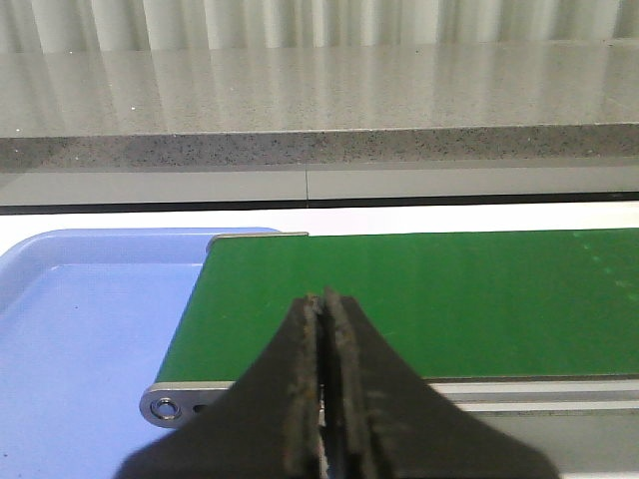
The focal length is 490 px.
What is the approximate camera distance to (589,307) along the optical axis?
294mm

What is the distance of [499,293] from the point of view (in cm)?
30.9

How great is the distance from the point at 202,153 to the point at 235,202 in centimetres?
7.1

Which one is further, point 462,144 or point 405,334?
point 462,144

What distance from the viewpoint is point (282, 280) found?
0.331 m

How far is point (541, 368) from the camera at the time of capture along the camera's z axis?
254mm

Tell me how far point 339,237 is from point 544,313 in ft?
0.499

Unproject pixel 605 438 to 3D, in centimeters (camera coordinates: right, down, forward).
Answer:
(15.5, 11.9, 27.0)

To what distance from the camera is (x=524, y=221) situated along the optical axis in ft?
1.752

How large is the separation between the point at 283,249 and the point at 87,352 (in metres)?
0.166

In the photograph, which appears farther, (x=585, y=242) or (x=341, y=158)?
(x=341, y=158)

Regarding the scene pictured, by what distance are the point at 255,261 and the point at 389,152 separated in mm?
251

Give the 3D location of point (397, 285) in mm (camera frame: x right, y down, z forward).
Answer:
(51, 43, 321)

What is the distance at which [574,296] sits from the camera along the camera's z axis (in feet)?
0.999

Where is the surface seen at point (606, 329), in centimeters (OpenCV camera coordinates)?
(16.0, 6.1, 27.7)

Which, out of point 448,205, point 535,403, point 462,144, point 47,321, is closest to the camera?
point 535,403

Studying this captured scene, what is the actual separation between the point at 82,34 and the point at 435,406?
46.36 inches

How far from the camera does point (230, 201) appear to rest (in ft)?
1.916

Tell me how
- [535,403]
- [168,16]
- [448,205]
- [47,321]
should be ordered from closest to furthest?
[535,403] → [47,321] → [448,205] → [168,16]

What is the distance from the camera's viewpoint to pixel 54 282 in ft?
1.489

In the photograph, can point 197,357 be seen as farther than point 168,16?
No

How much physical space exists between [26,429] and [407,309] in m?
0.252

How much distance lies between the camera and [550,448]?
0.274 m
